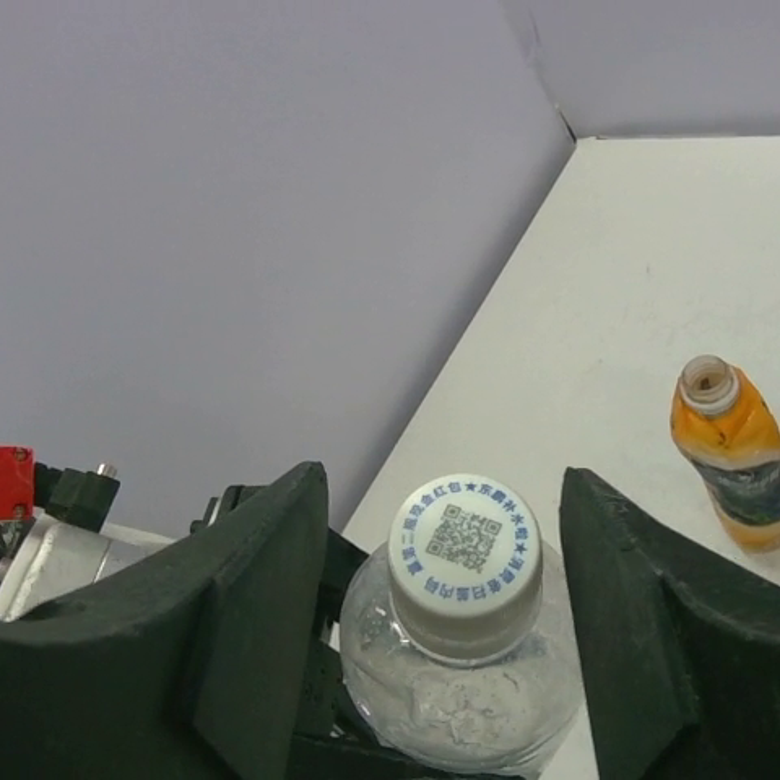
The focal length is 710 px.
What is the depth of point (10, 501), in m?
0.170
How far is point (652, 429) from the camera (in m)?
0.638
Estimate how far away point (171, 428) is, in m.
0.624
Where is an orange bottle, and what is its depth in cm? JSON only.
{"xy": [727, 437], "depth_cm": 39.9}
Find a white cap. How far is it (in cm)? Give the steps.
Position in the image: (463, 532)
Edges: (459, 474), (472, 661)
Span in pixels = sqrt((472 - 459)^2 + (661 - 474)^2) = 187 px
True span ≈ 3.5 cm
Distance from the camera = focal length * true span / span in pixels = 710 * 3.5 / 187 = 13.3 cm
